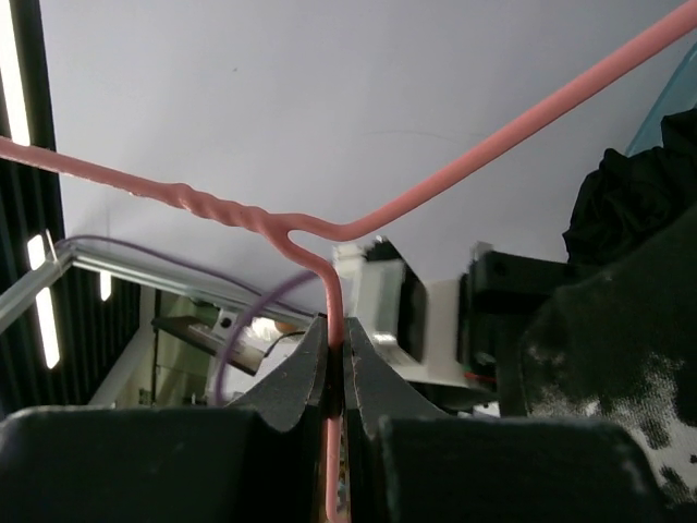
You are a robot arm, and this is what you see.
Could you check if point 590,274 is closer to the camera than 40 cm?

yes

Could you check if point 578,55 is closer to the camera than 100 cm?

yes

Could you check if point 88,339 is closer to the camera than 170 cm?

no

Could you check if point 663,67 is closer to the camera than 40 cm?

no

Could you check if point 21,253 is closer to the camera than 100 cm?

no

